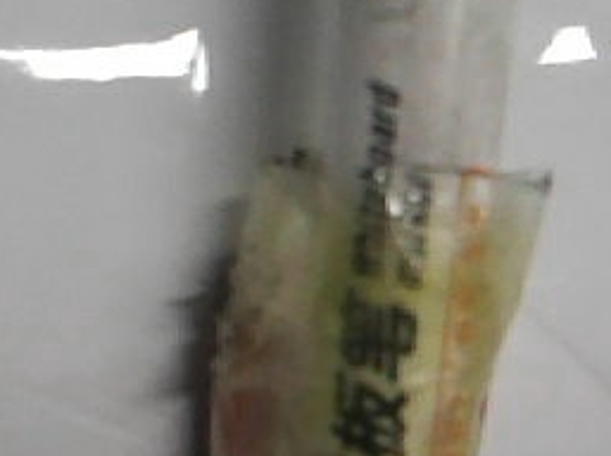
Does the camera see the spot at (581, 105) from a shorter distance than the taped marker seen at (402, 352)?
no
